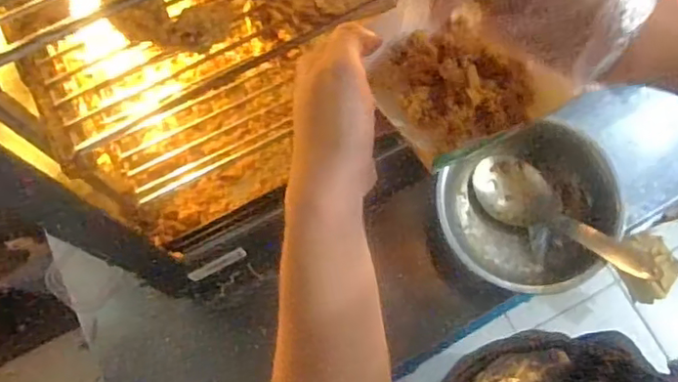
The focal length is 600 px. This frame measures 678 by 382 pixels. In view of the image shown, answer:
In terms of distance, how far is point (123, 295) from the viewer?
2.362 feet

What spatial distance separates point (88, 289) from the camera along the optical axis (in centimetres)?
73.6

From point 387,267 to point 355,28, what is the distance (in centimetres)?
46.0

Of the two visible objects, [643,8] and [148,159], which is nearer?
[643,8]

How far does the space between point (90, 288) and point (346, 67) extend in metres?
0.511

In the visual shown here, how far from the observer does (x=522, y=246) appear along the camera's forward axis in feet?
2.326

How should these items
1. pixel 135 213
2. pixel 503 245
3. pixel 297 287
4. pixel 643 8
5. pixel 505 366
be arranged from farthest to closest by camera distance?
pixel 503 245, pixel 135 213, pixel 505 366, pixel 297 287, pixel 643 8

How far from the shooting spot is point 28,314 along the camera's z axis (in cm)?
152.1

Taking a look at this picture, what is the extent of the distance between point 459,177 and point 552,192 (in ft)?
0.374

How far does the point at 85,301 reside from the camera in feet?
2.423

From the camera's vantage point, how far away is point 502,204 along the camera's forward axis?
72.2 cm

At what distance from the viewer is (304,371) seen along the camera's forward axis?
381 mm

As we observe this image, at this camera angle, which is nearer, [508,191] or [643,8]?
[643,8]

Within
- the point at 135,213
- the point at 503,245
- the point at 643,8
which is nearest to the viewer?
the point at 643,8

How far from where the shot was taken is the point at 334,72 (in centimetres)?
36.1

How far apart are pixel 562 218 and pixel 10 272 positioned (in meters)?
1.256

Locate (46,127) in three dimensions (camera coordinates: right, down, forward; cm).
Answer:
(-21.4, -4.7, 46.5)

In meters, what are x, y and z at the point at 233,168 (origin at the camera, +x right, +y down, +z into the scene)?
(-0.107, -0.023, 0.635)

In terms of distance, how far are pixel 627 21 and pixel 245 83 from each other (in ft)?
1.503

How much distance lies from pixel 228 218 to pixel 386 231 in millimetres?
235

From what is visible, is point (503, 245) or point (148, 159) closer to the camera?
point (148, 159)

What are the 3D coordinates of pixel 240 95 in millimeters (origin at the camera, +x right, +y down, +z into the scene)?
(-105, -104, 663)

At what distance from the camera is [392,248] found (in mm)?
783
